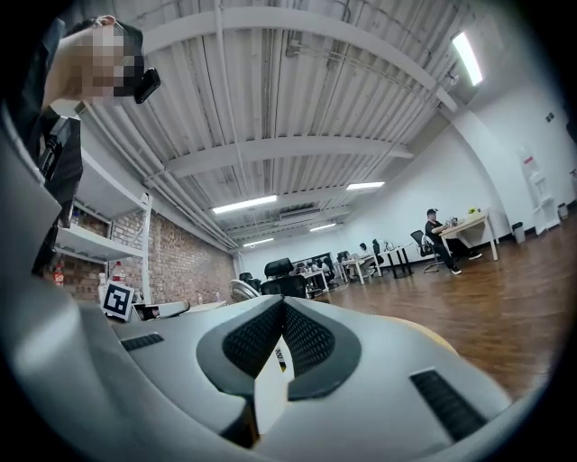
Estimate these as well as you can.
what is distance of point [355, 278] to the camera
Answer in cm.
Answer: Approx. 438.5 cm
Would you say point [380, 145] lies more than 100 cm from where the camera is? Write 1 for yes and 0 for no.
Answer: 1
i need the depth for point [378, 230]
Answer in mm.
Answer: Approx. 3887 mm
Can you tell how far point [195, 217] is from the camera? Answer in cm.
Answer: Approx. 242.0 cm
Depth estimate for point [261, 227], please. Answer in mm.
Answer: Approx. 4460 mm
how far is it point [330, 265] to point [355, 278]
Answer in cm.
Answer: Approx. 109.4 cm
